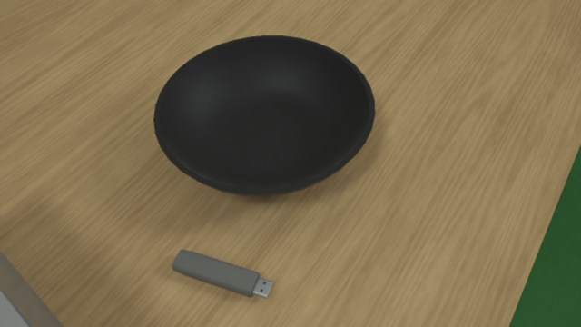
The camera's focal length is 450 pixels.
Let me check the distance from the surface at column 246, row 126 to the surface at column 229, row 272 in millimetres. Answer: about 92 mm
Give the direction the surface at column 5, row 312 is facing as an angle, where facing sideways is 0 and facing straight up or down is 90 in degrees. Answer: about 90°
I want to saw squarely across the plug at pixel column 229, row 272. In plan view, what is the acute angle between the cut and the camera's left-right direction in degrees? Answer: about 68°
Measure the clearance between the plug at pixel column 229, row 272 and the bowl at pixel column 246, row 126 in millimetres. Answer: about 31 mm
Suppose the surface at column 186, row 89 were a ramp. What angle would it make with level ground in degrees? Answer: about 57°
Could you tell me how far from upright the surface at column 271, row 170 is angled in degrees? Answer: about 90°
